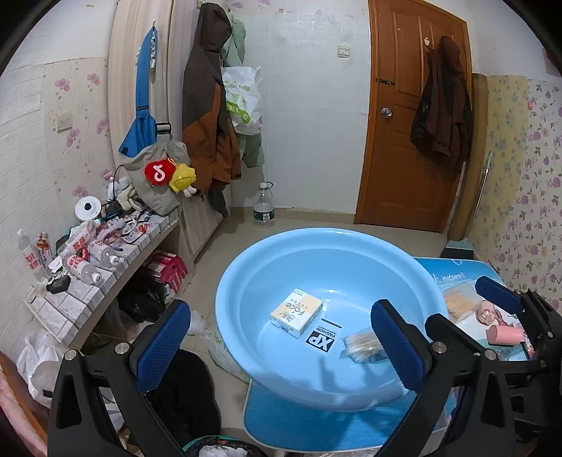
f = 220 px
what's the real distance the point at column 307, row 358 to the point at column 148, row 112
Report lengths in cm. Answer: 94.4 centimeters
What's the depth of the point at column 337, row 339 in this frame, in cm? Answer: 25.0 centimeters
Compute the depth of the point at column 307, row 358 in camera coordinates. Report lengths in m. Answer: 0.228 meters
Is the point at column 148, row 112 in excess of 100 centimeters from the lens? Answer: No
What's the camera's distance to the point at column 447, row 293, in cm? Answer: 29.9 centimeters
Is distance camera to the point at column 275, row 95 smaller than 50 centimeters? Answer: No
